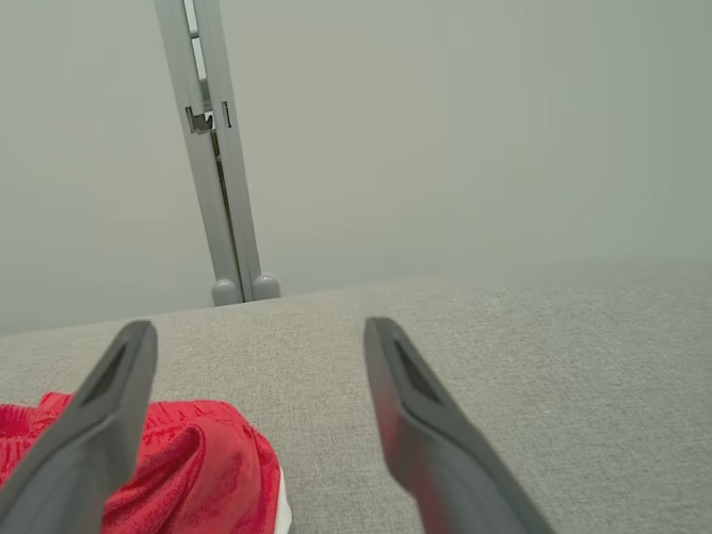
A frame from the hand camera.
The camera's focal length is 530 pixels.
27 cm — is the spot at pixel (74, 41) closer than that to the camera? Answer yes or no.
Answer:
no
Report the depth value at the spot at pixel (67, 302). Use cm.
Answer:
~76.8 cm
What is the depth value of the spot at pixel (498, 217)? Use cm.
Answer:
~82.2 cm
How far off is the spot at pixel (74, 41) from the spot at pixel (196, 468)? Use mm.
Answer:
~653 mm
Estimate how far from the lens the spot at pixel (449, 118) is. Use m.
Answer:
~0.754 m
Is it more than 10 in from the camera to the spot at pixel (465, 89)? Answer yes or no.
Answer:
yes
